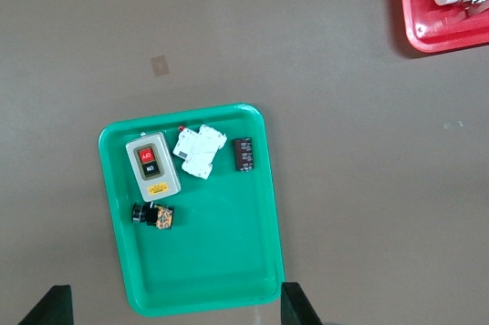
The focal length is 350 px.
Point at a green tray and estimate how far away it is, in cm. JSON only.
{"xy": [219, 259], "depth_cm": 60.2}
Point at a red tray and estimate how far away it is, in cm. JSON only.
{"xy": [436, 27], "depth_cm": 53.8}
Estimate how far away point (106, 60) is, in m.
0.57
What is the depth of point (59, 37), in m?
0.57
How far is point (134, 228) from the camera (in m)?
0.60
